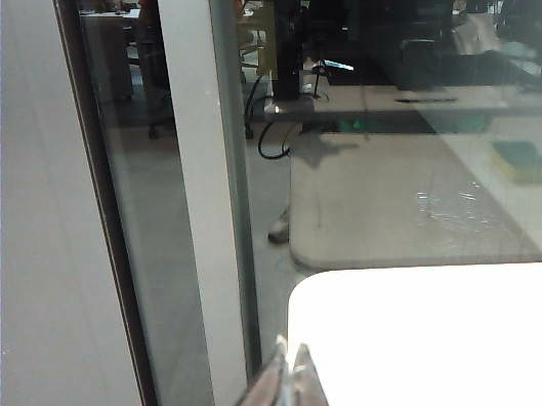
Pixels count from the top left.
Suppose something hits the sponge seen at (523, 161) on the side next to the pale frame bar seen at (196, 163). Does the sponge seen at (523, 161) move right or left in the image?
right
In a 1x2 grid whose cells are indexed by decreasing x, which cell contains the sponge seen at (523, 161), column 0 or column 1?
column 0
